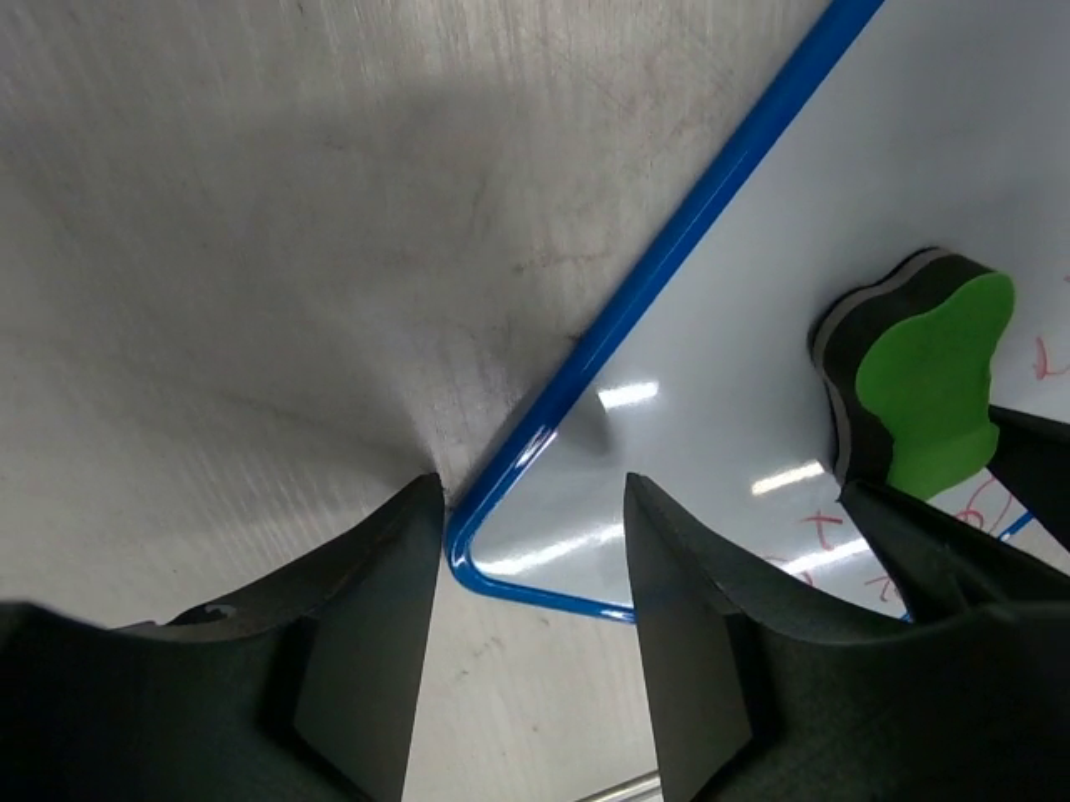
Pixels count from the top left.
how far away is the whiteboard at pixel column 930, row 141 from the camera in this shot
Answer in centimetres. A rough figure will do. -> Somewhere near 13 centimetres.
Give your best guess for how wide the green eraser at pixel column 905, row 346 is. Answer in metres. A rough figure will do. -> About 0.04 metres.
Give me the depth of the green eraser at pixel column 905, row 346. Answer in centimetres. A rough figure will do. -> Close to 14 centimetres.
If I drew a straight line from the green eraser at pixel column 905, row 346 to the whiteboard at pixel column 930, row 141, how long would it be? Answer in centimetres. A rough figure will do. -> It's about 4 centimetres.
